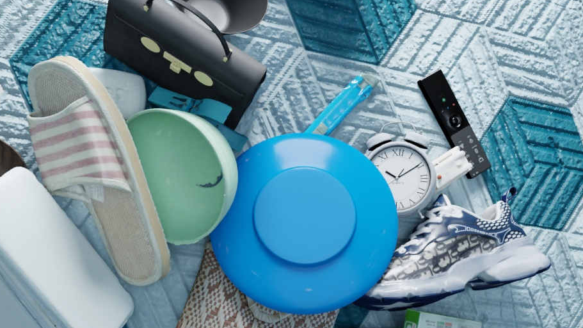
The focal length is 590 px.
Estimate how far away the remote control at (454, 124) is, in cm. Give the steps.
Edge pixels: (429, 76), (480, 173)
Actual size parallel to the image plane ≈ 14.8 cm
Size in the image = sqrt((480 - 429)^2 + (173 - 76)^2) = 110 px
Distance from the camera = focal length * actual size / size in the image = 590 * 14.8 / 110 = 79.4 cm
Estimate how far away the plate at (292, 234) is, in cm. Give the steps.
Edge pixels: (210, 234), (397, 234)
Actual size parallel to the image plane ≈ 21.9 cm
Size in the image = 397 - 210 = 187 px
Distance from the camera = focal length * actual size / size in the image = 590 * 21.9 / 187 = 69.1 cm
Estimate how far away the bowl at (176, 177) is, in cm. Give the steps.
Edge pixels: (148, 108), (194, 243)
Actual size parallel to the image plane ≈ 15.9 cm
Size in the image = sqrt((194 - 148)^2 + (243 - 108)^2) = 143 px
Distance from the camera = focal length * actual size / size in the image = 590 * 15.9 / 143 = 65.6 cm
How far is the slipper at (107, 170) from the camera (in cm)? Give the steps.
Edge pixels: (58, 56), (133, 285)
Actual size parallel to the image plane ≈ 25.8 cm
Size in the image = sqrt((133 - 58)^2 + (285 - 56)^2) = 241 px
Distance from the camera = focal length * actual size / size in the image = 590 * 25.8 / 241 = 63.2 cm
